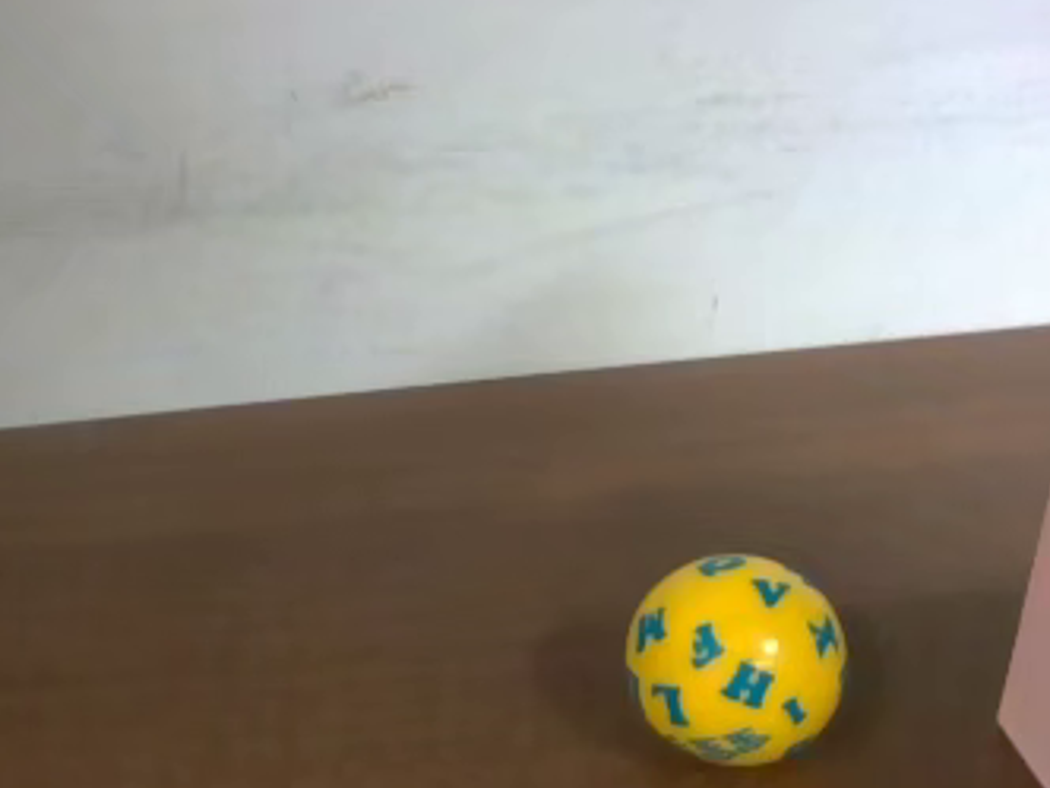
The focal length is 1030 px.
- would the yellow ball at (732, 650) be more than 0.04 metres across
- Yes
